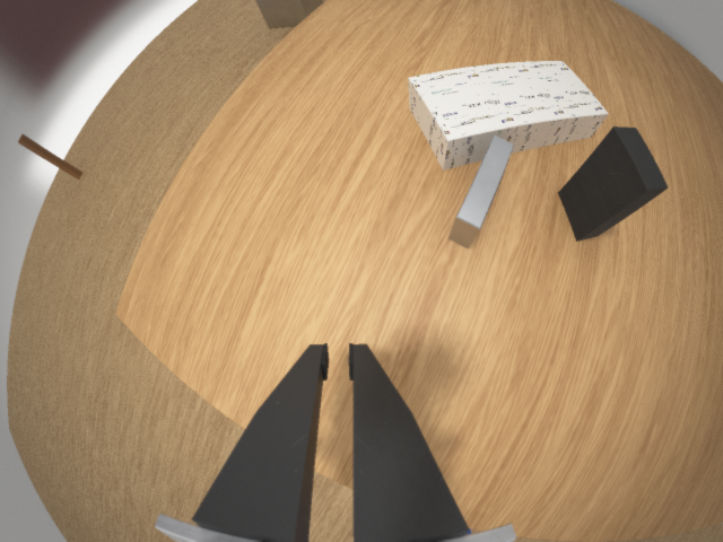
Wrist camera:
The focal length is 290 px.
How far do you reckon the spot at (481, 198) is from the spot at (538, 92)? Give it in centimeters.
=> 15.2
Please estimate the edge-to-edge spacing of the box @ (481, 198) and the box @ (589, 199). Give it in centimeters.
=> 6.2
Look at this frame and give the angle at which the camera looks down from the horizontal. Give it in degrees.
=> 74
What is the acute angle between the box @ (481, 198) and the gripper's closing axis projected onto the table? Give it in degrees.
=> 58
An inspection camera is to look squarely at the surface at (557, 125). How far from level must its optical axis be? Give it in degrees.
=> 0
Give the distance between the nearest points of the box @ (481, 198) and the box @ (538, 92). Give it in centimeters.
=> 0.4
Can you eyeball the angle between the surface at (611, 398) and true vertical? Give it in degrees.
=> 90
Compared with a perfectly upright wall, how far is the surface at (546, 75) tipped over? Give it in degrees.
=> 90
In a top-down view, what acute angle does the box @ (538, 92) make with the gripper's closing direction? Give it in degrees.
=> 15
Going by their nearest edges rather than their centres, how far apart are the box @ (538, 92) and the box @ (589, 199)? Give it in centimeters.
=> 5.4
